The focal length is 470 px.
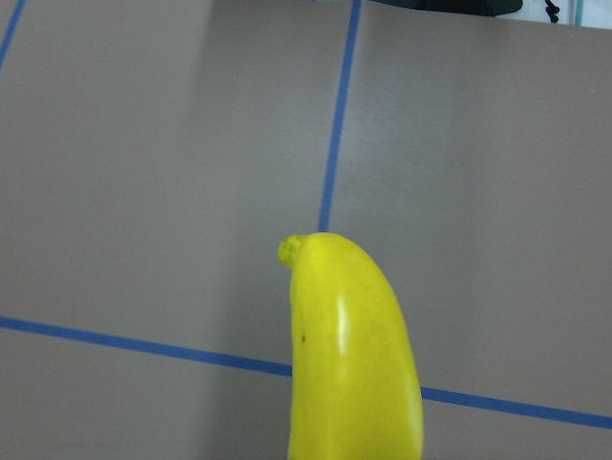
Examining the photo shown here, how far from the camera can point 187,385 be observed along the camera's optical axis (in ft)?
1.437

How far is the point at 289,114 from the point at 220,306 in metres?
0.214

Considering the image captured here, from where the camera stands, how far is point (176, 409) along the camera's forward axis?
0.433 m

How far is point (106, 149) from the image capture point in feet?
1.674

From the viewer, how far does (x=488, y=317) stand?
43.3 centimetres

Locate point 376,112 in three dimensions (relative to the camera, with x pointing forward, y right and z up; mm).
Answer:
(497, 75, 125)

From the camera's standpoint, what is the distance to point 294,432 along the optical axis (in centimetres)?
14.9

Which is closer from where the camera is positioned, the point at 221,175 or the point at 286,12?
the point at 221,175

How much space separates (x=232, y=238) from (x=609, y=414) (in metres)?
0.378

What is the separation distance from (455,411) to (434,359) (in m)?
0.047

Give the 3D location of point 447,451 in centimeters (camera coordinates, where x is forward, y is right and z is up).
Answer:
(40.6, 12.4, -19.3)

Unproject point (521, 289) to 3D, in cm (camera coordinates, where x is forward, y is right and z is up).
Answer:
(43.7, 20.2, -5.6)

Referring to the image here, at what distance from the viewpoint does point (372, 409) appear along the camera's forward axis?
139 mm

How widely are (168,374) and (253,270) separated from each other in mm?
125

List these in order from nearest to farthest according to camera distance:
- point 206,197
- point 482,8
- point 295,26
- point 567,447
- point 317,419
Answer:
point 317,419 < point 567,447 < point 206,197 < point 295,26 < point 482,8

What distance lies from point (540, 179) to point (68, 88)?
51.9 centimetres

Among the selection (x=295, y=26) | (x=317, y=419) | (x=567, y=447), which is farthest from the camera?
(x=295, y=26)

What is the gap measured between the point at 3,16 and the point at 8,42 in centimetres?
3.9

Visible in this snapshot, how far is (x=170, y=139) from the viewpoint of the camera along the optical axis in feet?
1.664

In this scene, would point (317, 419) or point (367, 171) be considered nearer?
point (317, 419)

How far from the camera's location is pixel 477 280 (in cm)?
44.2

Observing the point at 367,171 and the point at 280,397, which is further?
the point at 367,171

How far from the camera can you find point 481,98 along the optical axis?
1.612 ft
